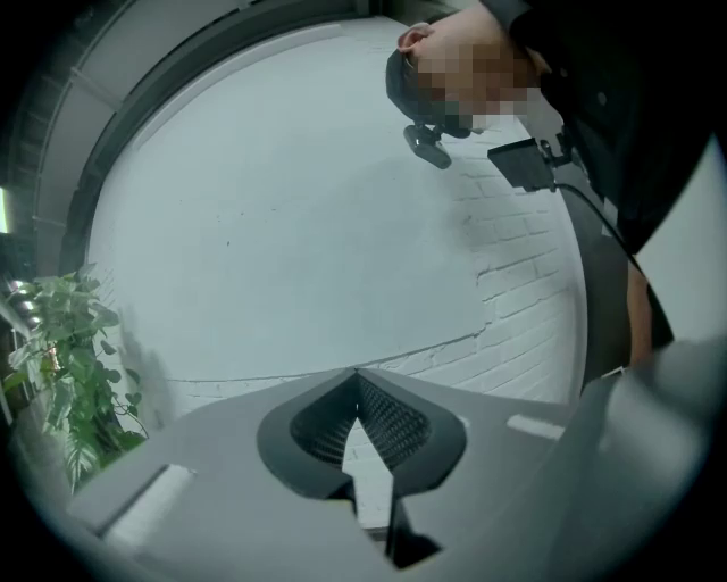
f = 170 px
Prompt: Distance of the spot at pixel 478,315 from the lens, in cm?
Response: About 36.7 centimetres.

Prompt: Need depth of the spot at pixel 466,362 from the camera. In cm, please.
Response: About 37.0 centimetres.

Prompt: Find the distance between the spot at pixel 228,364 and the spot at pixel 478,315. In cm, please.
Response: About 68.0 centimetres.

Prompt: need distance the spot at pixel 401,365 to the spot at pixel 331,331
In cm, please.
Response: About 18.2 centimetres.

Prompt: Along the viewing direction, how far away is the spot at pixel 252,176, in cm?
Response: About 37.3 centimetres.

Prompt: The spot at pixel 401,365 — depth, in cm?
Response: About 37.6 centimetres.

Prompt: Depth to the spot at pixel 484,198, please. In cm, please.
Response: About 35.8 centimetres.

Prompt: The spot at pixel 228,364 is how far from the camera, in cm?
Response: About 39.4 centimetres.

